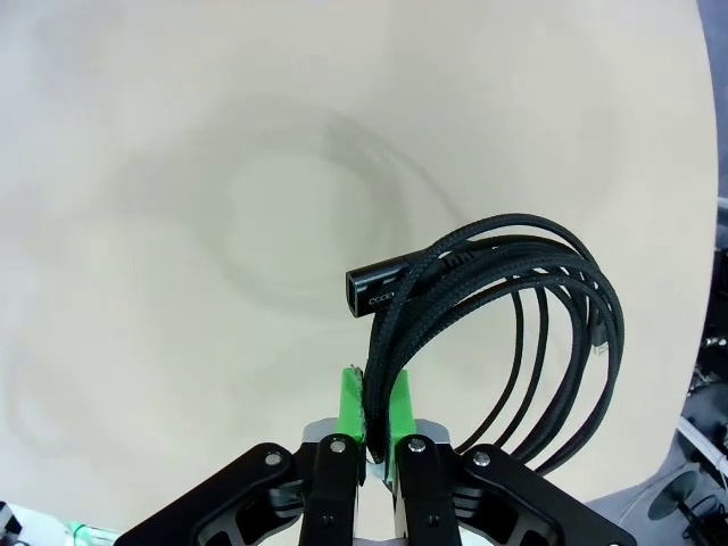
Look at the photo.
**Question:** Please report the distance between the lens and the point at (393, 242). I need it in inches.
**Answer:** 10.9

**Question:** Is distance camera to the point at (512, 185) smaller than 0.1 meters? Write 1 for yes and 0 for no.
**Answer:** 0

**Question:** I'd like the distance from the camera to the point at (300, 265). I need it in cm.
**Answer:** 28.0

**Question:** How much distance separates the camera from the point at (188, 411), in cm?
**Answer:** 31.6

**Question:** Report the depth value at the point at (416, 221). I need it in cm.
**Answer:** 27.2

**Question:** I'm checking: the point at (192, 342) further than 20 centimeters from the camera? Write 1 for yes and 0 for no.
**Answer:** 1

